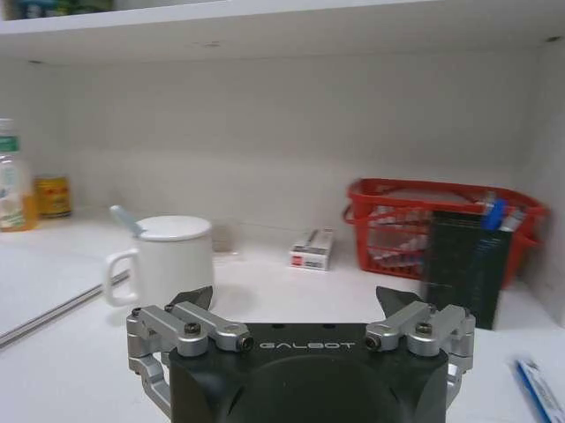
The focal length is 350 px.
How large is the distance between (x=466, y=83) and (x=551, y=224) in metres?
0.258

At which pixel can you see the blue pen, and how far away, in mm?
(538,391), 259 mm

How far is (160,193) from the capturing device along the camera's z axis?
78.4 cm

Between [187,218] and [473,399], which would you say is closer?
[473,399]

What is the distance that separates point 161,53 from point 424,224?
534 mm

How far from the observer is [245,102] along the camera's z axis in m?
0.671

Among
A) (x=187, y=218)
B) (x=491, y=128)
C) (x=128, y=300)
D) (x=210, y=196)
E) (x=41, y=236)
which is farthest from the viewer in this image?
(x=210, y=196)

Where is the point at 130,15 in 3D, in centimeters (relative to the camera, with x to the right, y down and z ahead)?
(-19.3, -26.0, 44.6)

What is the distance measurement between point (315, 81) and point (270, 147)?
14.7 centimetres

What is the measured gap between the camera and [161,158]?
762mm

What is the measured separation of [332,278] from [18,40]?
2.040 feet

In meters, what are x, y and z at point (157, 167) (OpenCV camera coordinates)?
(-0.270, -0.105, 0.771)

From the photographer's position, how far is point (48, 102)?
790 millimetres

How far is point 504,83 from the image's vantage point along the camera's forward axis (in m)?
0.532

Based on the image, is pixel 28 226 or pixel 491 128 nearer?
pixel 491 128

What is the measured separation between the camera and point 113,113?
77.7cm

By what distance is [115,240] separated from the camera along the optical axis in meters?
0.612

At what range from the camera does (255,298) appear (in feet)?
1.374
